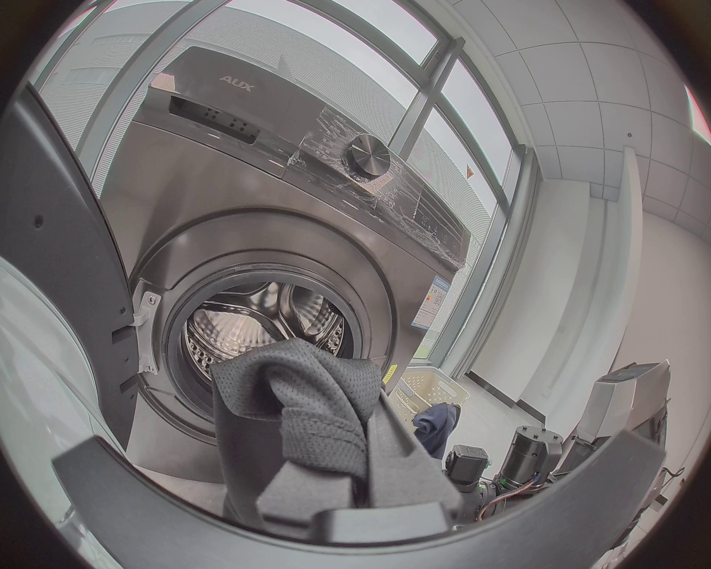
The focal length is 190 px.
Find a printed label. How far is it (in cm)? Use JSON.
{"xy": [433, 301], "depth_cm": 38.3}
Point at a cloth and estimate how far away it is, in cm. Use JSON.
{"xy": [435, 423], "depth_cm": 49.6}
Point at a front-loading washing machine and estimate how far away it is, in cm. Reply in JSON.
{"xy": [263, 220], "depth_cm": 21.0}
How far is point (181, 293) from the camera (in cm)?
18.6
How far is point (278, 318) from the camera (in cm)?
55.1
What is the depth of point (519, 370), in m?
1.59
